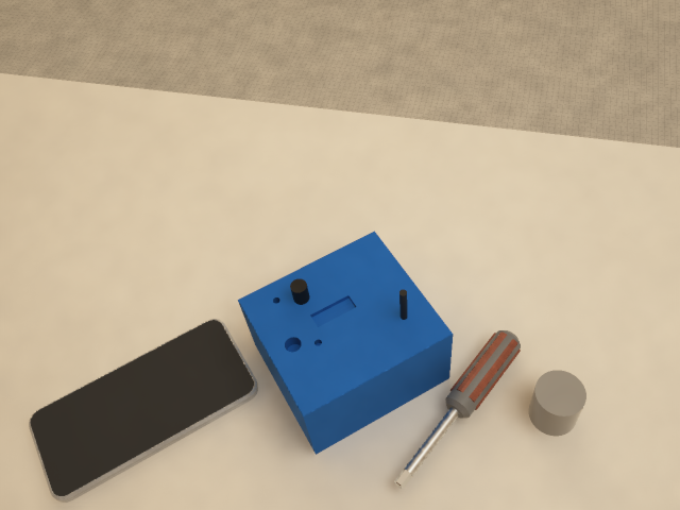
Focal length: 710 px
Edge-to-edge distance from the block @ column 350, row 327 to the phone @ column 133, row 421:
1.1 cm
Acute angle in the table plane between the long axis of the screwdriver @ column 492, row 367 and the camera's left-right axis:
51 deg
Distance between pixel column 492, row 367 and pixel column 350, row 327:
10.1 cm
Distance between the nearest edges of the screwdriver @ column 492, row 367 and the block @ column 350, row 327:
0.8 cm
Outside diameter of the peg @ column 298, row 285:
1.1 cm
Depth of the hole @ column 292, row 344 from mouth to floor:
0.9 cm
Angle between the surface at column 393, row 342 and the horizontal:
0 deg
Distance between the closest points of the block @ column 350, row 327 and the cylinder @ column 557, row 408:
5.5 cm
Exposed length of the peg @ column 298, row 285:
1.4 cm
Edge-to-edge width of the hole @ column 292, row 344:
1.1 cm
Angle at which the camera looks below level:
54 deg
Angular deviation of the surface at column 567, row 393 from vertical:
90 deg
